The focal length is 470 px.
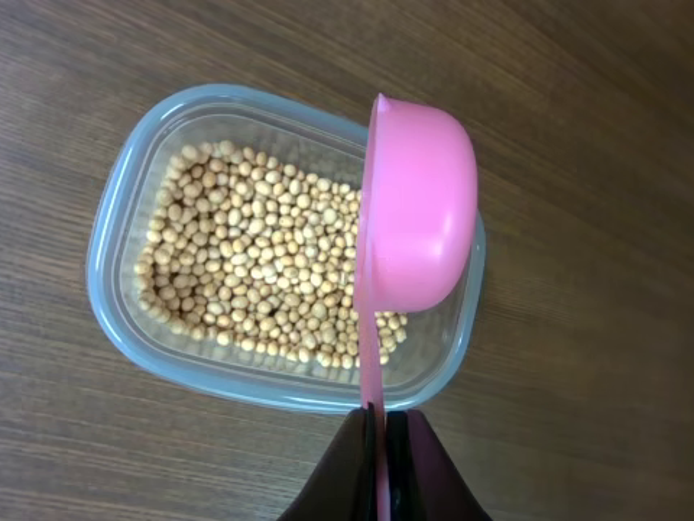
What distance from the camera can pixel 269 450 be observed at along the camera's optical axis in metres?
0.258

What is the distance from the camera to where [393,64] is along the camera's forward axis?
0.289 m

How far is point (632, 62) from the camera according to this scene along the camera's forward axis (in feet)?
1.194

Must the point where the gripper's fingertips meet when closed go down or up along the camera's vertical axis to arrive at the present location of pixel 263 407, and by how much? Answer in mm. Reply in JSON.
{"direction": "down", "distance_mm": 44}

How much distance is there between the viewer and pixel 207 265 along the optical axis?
0.725ft

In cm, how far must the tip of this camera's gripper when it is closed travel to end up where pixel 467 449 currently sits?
23.7

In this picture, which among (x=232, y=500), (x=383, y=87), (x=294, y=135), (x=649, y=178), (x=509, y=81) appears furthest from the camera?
(x=649, y=178)

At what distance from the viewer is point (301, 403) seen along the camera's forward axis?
0.648 feet

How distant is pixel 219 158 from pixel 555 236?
0.242 metres

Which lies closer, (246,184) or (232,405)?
(246,184)

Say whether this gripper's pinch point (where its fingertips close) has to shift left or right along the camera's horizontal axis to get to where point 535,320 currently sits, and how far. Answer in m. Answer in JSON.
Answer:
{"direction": "right", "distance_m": 0.127}

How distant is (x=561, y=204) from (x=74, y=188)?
305 mm

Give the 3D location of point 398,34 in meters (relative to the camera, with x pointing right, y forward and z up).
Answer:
(0.033, 0.290, 0.141)

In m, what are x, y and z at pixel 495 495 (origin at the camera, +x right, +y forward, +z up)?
(0.101, 0.308, -0.159)

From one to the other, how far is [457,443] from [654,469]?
20.0cm

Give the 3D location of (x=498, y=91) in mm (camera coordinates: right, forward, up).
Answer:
(105, 316, 117)

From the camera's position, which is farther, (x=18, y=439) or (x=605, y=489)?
(x=605, y=489)

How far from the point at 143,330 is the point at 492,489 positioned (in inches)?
9.89

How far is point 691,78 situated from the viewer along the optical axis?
39.1cm

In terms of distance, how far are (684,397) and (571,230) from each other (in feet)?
0.632

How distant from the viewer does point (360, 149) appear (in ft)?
0.678

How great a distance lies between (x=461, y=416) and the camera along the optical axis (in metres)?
0.300

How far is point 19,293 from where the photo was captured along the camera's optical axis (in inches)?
8.72

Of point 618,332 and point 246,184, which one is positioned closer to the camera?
point 246,184

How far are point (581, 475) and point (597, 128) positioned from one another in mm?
266

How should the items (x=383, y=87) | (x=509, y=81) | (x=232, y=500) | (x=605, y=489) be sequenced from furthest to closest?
(x=605, y=489) > (x=509, y=81) > (x=383, y=87) > (x=232, y=500)

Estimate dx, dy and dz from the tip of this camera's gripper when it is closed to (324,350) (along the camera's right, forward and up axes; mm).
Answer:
(-18, 138, -10)
